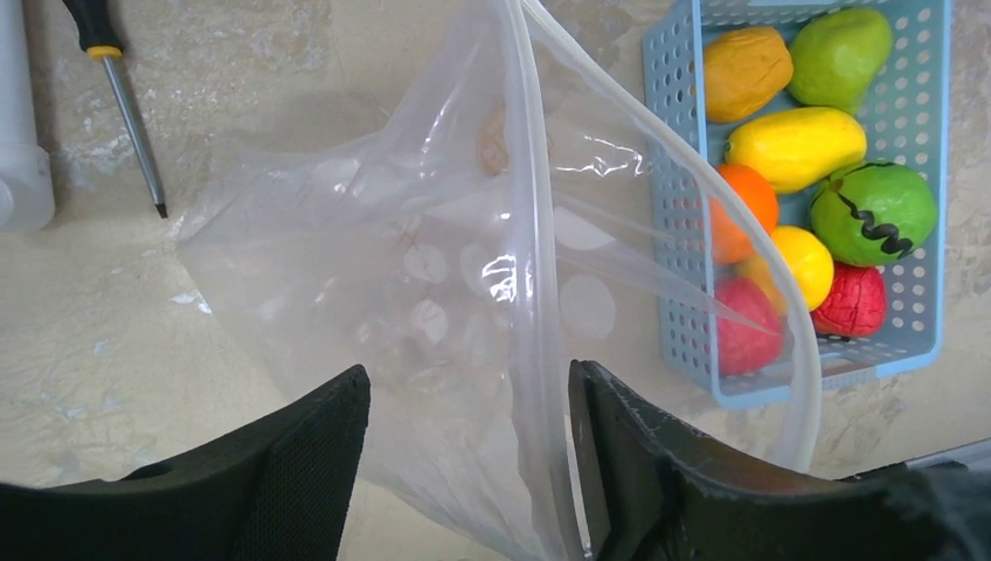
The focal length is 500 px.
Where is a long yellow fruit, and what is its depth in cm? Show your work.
Location: (796, 145)
Edges: (780, 112), (812, 185)
Size in the image = sqrt((812 - 780)^2 + (185 - 112)^2) = 80 px
True size: about 6.2 cm
Depth = focal length * true size / size in the image = 500 * 6.2 / 80 = 38.8 cm
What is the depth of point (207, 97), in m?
0.33
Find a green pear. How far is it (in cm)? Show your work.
Location: (840, 46)
Edges: (798, 33), (874, 76)
Size in the image = sqrt((874 - 798)^2 + (76 - 33)^2) = 87 px
True size: about 6.4 cm
Depth = focal length * true size / size in the image = 500 * 6.4 / 87 = 36.8 cm
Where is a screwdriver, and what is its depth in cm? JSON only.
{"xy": [101, 46], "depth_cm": 29.5}
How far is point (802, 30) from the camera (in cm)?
39.2
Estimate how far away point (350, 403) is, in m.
0.12
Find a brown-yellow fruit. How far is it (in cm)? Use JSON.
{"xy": [748, 57], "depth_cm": 35.6}
